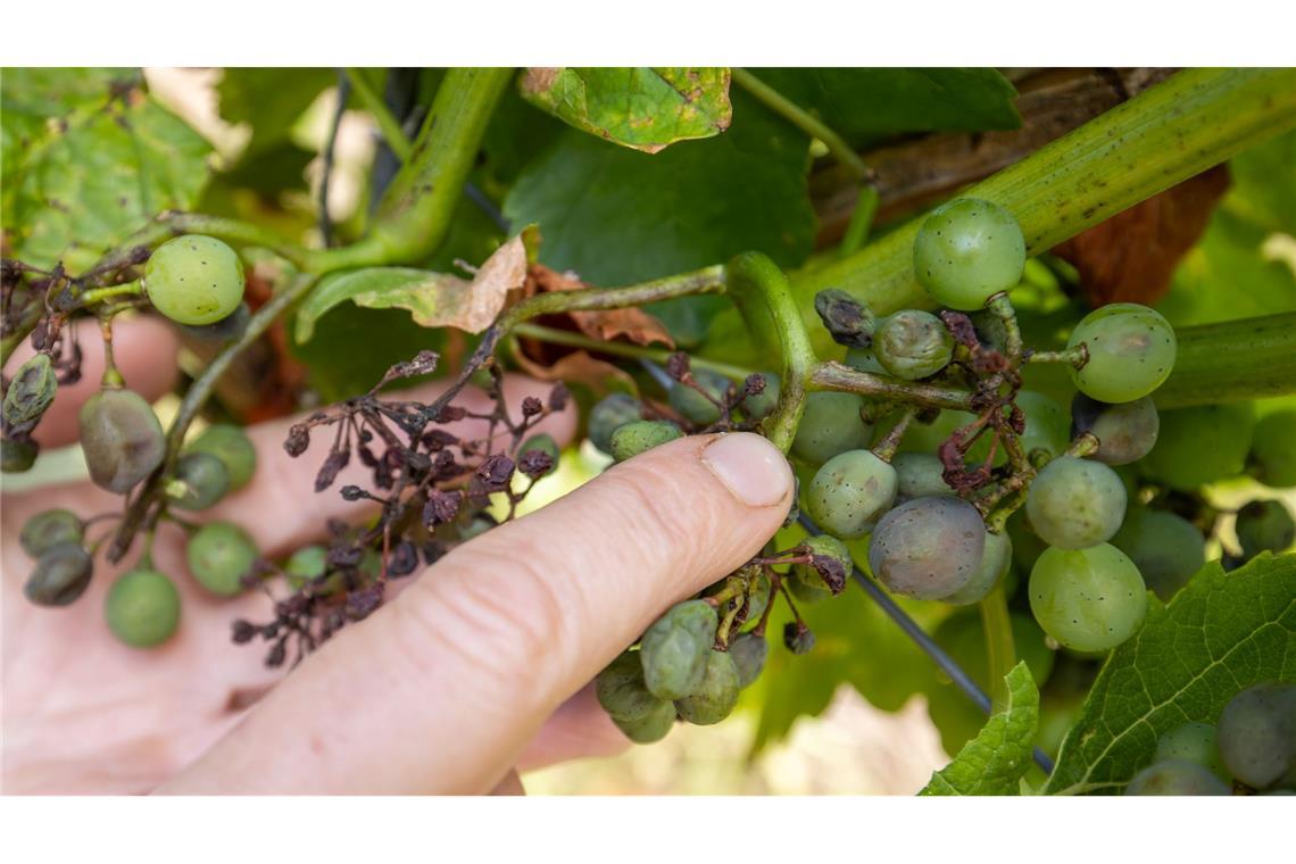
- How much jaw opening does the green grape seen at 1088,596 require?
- 0.6 inches
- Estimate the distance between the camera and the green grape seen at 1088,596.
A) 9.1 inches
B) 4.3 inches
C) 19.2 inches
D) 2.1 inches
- A
